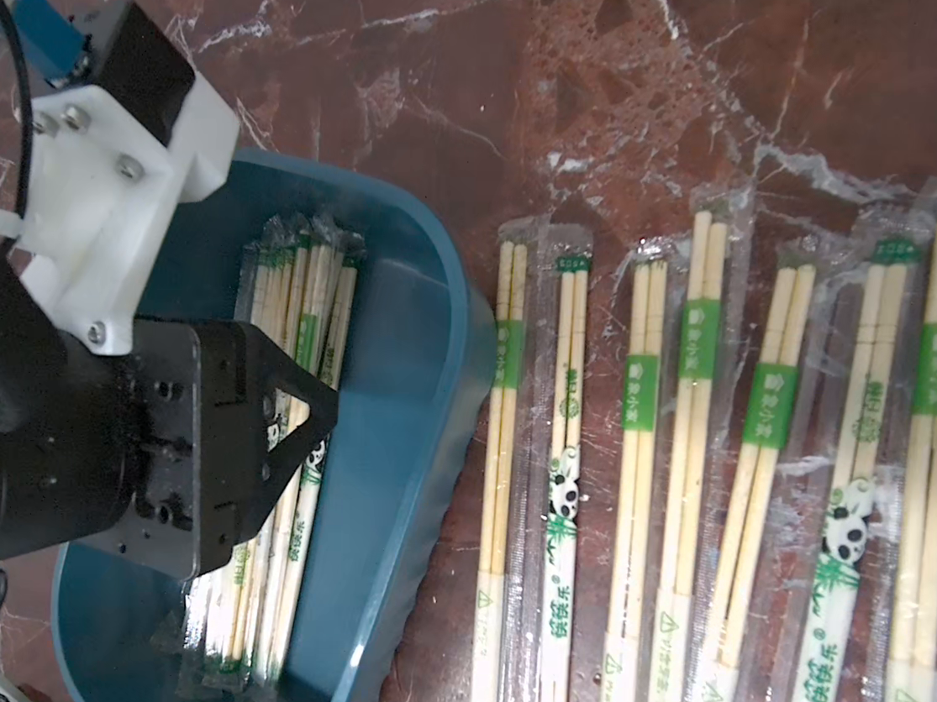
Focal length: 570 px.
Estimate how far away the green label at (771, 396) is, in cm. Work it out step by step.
True size ≈ 2.7 cm
Edge pixels: (763, 446), (777, 364)
Size in the image = √((777 − 763)² + (446 − 364)²) = 83 px
Distance = focal length × true size ÷ size in the image = 570 × 2.7 ÷ 83 = 18.5 cm
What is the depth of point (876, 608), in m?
0.181
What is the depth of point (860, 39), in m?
0.190
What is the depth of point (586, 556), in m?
0.224
